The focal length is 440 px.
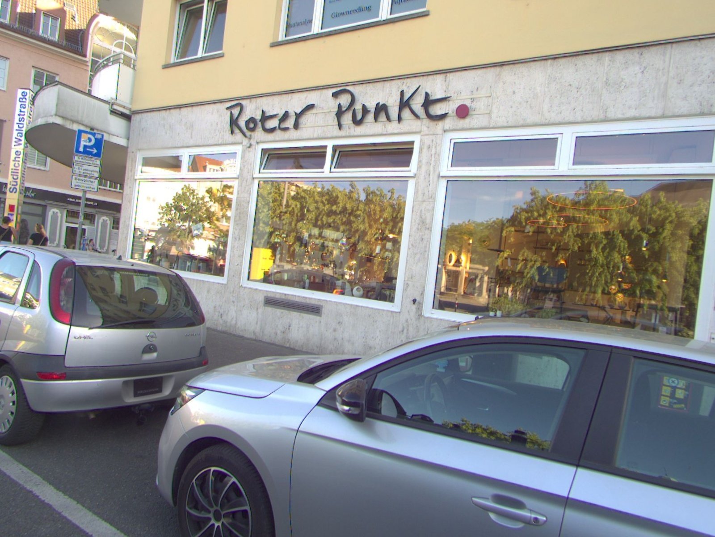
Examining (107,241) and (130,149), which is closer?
(130,149)

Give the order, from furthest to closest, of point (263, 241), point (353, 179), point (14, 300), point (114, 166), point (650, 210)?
point (114, 166), point (650, 210), point (263, 241), point (353, 179), point (14, 300)

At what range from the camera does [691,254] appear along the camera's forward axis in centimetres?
717

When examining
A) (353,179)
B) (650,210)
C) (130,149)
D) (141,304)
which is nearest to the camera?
(141,304)

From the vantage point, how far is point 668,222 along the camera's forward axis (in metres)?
10.6

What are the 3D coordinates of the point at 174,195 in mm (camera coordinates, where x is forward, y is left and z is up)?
(10954, 4585, 1757)

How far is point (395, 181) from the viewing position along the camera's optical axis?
6.83 metres

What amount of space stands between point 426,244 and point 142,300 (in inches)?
158

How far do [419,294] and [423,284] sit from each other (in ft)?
0.49

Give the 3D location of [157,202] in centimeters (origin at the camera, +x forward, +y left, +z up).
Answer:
(1056, 484, 153)

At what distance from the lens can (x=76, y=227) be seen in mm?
24519

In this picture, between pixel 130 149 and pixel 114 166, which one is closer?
pixel 130 149

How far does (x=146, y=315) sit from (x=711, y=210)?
7.01m

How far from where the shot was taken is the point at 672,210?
9.47m

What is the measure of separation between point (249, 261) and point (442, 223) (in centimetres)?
375

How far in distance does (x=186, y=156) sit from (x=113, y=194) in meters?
19.5

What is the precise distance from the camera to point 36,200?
2317cm

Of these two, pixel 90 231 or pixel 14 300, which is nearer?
pixel 14 300

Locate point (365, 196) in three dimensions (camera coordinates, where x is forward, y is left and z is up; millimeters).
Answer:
(14745, -247, 2311)

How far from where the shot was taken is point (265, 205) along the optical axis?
27.9 ft

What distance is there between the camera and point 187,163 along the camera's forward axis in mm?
9152

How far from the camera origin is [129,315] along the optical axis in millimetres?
3652

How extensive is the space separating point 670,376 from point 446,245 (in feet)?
16.3
